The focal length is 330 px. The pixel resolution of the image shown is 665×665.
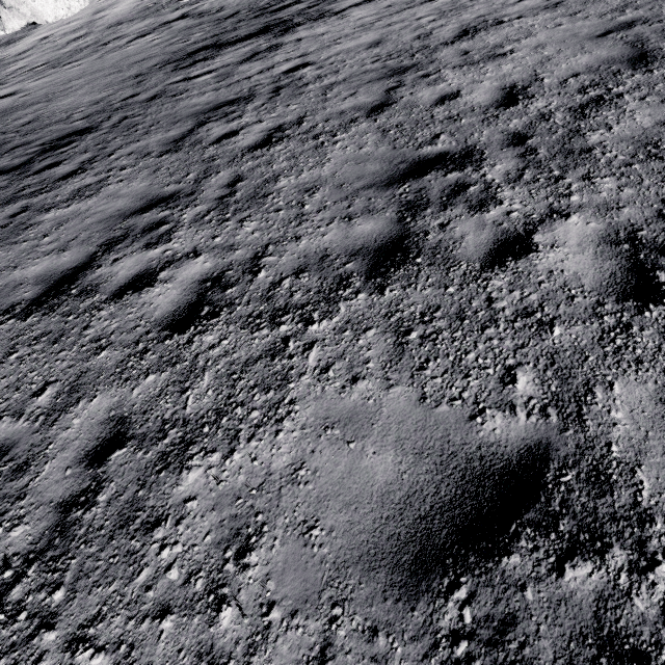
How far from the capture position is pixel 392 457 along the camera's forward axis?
2.24 meters

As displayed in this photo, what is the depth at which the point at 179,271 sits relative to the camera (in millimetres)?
3969

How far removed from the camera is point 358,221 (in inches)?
157

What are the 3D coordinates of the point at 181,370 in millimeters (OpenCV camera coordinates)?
(-1373, 344, 3020)

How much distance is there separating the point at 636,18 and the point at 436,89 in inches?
167

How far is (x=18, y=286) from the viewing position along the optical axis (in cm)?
437

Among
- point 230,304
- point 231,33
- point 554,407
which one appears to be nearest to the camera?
point 554,407

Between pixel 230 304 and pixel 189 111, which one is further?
pixel 189 111

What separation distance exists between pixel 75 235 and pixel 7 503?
13.1 feet

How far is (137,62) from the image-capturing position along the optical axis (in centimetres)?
1209

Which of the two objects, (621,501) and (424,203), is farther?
(424,203)

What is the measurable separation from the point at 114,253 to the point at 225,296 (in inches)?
84.0

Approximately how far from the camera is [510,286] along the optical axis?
2.96 m

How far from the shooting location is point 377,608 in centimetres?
178

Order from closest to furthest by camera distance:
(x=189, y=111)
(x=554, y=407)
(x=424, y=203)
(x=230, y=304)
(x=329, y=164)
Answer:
(x=554, y=407)
(x=230, y=304)
(x=424, y=203)
(x=329, y=164)
(x=189, y=111)

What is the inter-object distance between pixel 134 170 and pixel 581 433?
7654 millimetres

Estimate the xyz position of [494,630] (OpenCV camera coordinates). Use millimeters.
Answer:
(802, 1478, 1651)

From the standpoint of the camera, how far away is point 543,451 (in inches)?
82.7

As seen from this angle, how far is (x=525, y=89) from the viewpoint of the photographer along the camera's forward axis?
5410 mm

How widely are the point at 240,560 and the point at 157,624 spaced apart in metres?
0.54

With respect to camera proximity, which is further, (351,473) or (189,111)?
(189,111)

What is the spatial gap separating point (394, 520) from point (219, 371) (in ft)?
6.02

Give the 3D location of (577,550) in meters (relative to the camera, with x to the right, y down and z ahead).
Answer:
(1.31, 1.17, 1.78)
